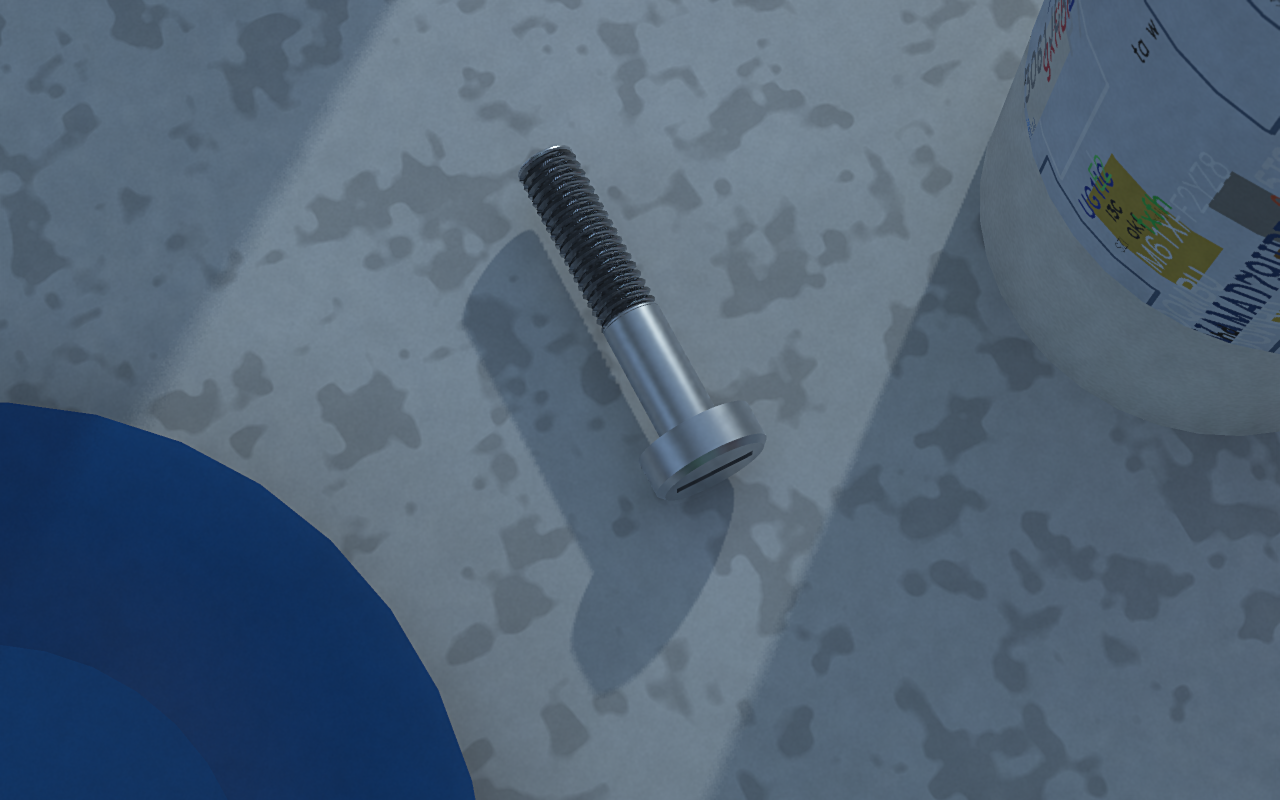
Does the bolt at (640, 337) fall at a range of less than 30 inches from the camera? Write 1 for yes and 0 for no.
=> 1
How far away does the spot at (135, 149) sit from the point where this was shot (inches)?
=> roughly 12.6 inches
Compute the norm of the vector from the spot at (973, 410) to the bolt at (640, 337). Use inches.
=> roughly 2.2 inches
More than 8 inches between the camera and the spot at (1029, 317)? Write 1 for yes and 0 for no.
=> 1
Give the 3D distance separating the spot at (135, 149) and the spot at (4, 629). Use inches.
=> roughly 3.2 inches
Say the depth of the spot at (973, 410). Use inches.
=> roughly 12.0 inches
